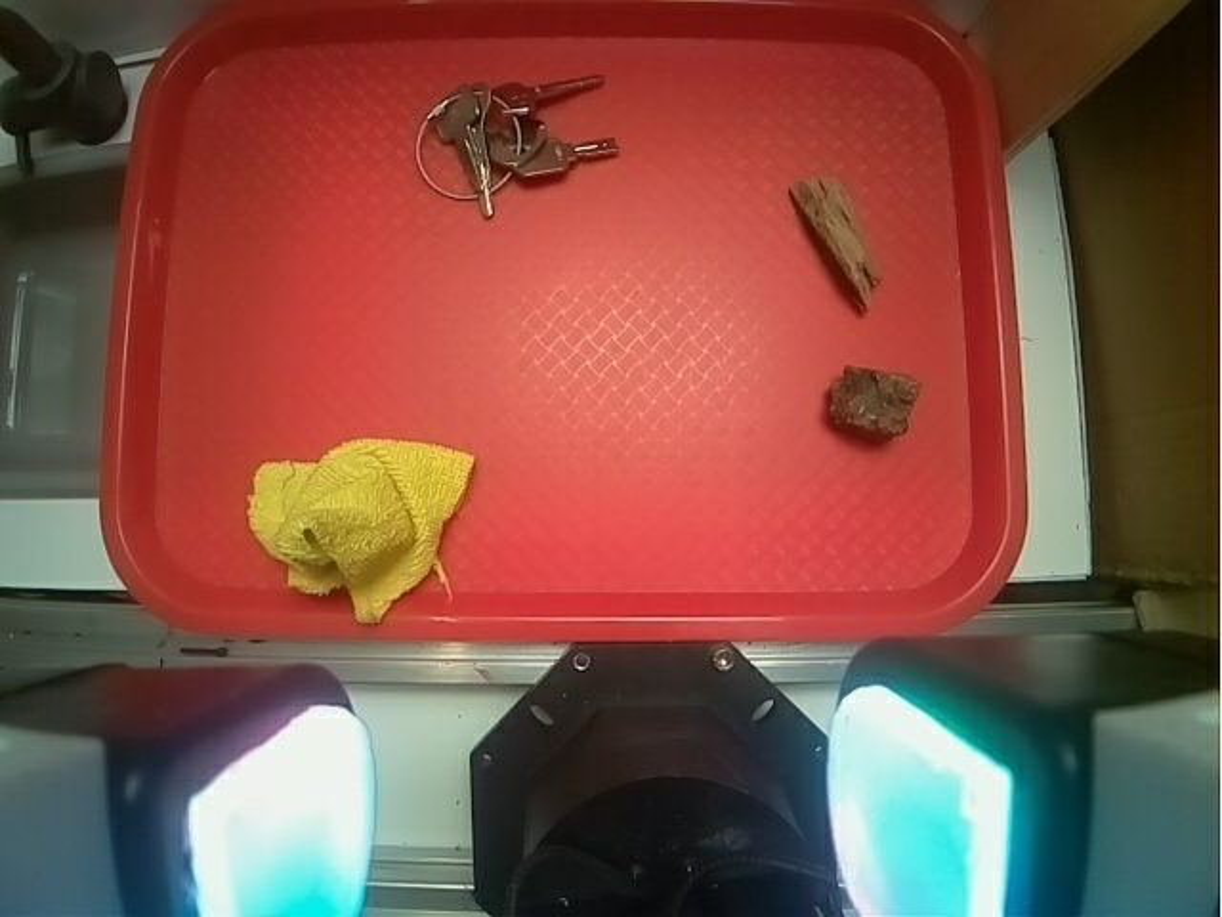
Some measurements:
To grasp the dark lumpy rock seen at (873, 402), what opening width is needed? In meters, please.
About 0.038 m

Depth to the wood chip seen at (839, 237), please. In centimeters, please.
About 28.5 cm

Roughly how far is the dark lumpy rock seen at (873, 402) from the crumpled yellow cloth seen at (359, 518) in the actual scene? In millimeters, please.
About 227 mm

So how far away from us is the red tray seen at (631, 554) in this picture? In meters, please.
About 0.286 m

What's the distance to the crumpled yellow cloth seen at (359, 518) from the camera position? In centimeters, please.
About 24.9 cm

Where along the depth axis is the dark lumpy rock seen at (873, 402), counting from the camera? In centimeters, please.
About 27.9 cm

